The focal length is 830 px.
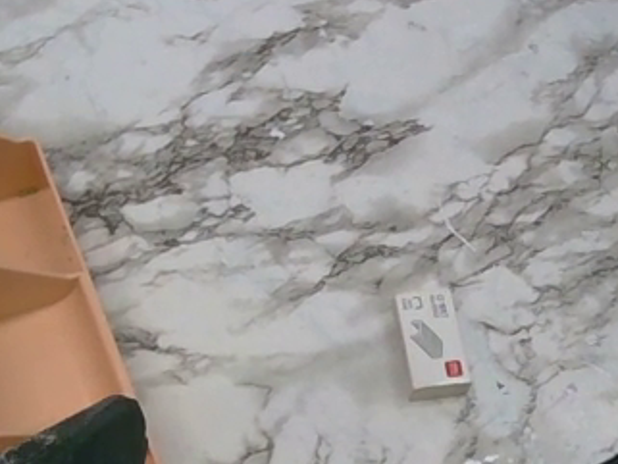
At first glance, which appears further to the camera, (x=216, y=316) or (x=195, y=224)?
(x=195, y=224)

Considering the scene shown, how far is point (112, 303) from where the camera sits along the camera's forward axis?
1.439 feet

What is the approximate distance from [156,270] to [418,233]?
5.60 inches

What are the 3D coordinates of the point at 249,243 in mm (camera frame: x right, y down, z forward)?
(-31, 7, 460)

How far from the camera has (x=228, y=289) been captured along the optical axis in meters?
0.446

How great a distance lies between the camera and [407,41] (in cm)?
54.5

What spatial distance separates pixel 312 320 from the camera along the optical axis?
0.437 m

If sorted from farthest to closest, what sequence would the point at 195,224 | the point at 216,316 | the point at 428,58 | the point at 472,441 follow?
the point at 428,58
the point at 195,224
the point at 216,316
the point at 472,441

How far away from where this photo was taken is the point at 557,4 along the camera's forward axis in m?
0.573

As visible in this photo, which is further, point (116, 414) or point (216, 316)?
point (216, 316)

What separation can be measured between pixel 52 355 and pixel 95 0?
0.815ft

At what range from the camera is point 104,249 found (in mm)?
455

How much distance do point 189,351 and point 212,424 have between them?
0.040 meters

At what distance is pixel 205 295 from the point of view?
443 mm

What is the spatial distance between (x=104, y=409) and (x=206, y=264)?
12.48 inches

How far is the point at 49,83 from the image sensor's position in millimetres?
511

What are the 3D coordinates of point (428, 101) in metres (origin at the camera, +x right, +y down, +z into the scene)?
(0.075, -0.080, 0.520)

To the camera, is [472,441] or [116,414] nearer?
[116,414]

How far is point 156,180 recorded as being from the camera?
0.480 metres

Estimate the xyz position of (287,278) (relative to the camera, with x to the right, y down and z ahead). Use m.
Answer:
(-0.010, 0.025, 0.451)

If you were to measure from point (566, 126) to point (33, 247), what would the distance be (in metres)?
0.317

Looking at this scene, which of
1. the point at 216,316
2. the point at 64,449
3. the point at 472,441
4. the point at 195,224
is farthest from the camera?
the point at 195,224

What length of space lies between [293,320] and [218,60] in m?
0.180
